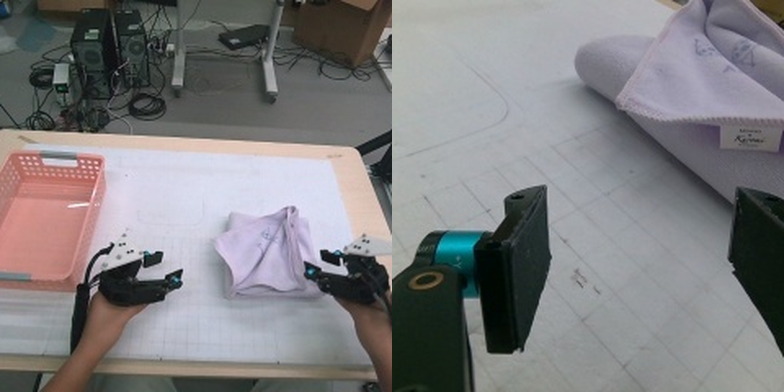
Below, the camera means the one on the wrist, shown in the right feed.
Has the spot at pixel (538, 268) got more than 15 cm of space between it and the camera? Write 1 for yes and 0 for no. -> 0
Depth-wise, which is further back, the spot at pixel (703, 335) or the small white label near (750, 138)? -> The small white label near (750, 138) is the farther one.
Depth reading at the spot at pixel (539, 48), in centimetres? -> Somewhere near 31 cm.
